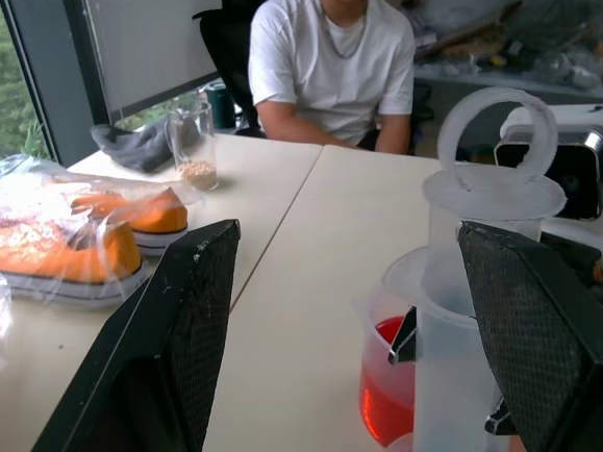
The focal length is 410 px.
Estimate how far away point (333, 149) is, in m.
0.763
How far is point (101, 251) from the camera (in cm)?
37.9
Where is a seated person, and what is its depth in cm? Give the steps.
Location: (334, 51)
Edges: (250, 47), (414, 54)
Span in the image = sqrt((414 - 250)^2 + (54 - 47)^2) = 164 px
Real span ≈ 41.5 cm
Depth = focal length * real span / span in the image = 410 * 41.5 / 164 = 103.8 cm
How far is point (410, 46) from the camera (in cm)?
104.5
